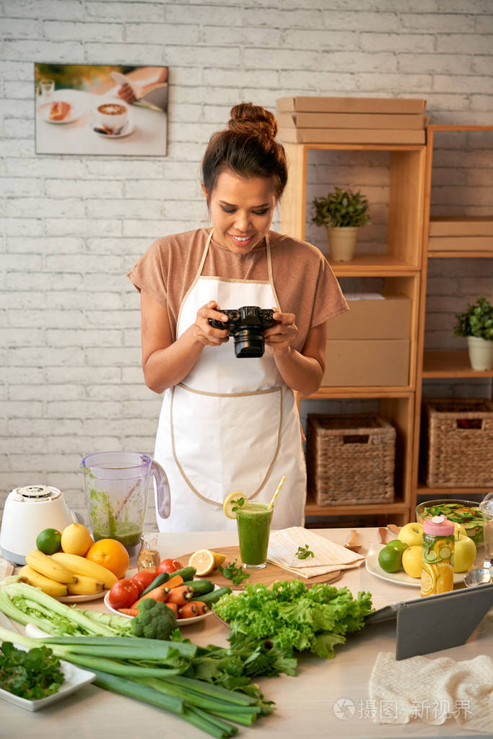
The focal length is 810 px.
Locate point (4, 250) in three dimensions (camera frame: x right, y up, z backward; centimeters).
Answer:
(-108, 53, -362)

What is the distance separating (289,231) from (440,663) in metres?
2.44

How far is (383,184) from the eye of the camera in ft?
12.3

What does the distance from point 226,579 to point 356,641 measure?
323 millimetres

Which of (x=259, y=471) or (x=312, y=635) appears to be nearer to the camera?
(x=312, y=635)

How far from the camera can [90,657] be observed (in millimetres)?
1315

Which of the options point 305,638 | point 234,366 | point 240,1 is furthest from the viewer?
point 240,1

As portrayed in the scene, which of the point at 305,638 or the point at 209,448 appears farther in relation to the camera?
the point at 209,448

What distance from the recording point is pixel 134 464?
186 centimetres

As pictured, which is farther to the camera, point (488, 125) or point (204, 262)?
point (488, 125)

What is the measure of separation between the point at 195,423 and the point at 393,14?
2300 millimetres

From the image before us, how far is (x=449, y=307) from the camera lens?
12.6 feet

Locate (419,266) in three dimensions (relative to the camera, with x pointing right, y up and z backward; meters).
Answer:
(0.72, 0.43, -3.40)

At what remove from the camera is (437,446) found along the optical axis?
3.52 meters

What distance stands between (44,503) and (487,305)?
7.82 feet

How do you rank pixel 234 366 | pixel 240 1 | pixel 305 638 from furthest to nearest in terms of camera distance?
pixel 240 1 → pixel 234 366 → pixel 305 638

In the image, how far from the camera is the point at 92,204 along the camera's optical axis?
3625 millimetres

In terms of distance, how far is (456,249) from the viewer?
11.2 ft

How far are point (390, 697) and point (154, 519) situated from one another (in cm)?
273

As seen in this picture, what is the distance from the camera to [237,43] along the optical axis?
3545 millimetres

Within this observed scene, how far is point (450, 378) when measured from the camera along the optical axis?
389 centimetres

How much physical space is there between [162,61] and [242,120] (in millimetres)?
1668

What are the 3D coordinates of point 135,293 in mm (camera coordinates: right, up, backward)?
(-506, 345, -3705)
